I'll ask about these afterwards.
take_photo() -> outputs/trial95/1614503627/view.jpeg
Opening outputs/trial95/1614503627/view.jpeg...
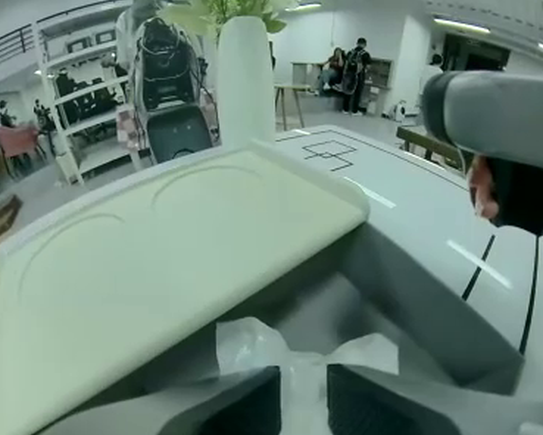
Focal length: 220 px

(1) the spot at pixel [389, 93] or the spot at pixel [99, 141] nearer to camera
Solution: The spot at pixel [99, 141].
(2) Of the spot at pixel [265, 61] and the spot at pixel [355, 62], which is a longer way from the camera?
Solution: The spot at pixel [355, 62].
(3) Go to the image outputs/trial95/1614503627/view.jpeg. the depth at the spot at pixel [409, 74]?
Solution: 3.70 m.
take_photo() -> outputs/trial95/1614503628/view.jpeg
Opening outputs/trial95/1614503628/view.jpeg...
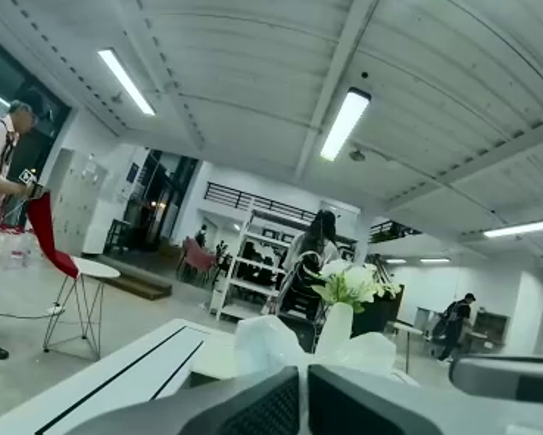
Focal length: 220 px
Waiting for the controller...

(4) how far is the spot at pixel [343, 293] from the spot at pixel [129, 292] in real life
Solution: 3.40 m.
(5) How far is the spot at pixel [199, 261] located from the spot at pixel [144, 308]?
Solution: 1.90 m.
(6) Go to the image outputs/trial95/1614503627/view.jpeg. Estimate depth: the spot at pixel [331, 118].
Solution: 3.68 m.
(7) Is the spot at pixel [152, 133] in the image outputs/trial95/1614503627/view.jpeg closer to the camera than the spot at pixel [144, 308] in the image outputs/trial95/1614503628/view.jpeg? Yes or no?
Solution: Yes.
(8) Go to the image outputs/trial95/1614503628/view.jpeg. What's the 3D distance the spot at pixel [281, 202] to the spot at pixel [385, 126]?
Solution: 2.76 m.
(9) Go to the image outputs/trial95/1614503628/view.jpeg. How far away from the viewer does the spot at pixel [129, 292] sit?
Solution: 2.86 m.
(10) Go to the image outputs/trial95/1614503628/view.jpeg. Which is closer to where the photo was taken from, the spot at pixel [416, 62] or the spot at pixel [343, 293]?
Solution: The spot at pixel [343, 293].
